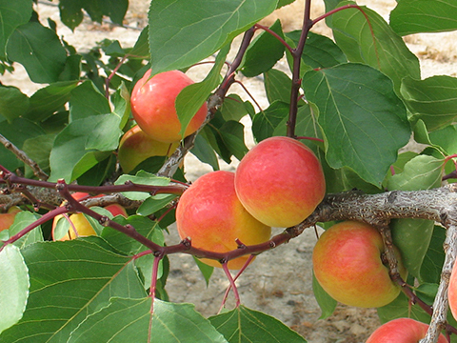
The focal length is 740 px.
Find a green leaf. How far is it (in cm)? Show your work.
Position in the image: (358, 118)
Edges: (332, 68), (386, 172)
Size in pixels = √((386 - 332)² + (172 - 68)²) = 117 px
Real size ≈ 6.4 cm
Depth = focal length × real size / size in pixels = 740 × 6.4 / 117 = 40.5 cm
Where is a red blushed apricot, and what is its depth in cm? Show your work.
Position in the image: (217, 218)
Edges: (190, 186), (247, 258)
Size in pixels = √((247 - 190)² + (258 - 186)²) = 92 px
Real size ≈ 5.2 cm
Depth = focal length × real size / size in pixels = 740 × 5.2 / 92 = 41.8 cm
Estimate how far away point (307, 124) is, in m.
0.49
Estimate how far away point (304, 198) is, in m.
0.40
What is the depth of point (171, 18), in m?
0.36
